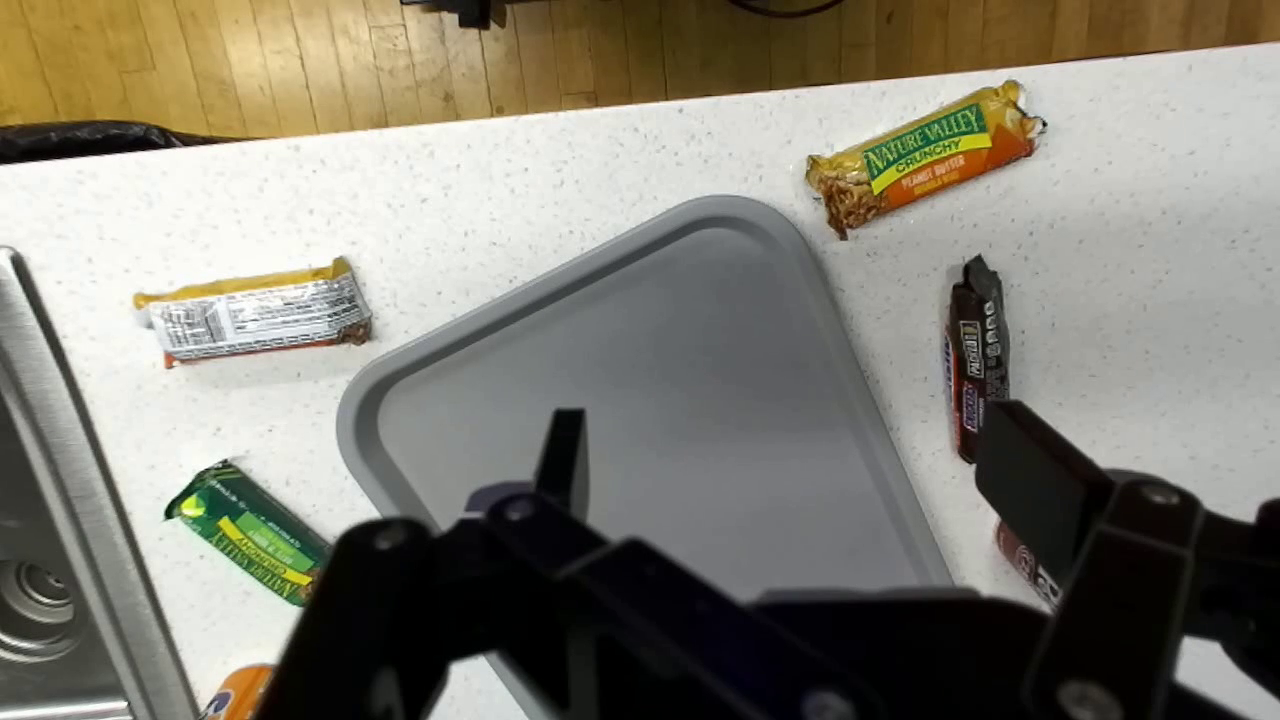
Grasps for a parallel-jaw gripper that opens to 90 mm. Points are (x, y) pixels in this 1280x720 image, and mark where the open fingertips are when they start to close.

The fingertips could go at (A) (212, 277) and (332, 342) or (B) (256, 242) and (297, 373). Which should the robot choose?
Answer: B

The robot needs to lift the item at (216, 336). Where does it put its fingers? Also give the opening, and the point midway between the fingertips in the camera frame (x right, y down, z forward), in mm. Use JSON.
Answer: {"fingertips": [[236, 258], [272, 362]], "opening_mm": 63, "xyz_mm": [-228, -23, 424]}

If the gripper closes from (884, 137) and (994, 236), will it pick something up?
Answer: No

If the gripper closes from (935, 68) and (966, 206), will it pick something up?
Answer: Yes

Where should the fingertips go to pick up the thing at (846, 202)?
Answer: [[900, 100], [935, 204]]

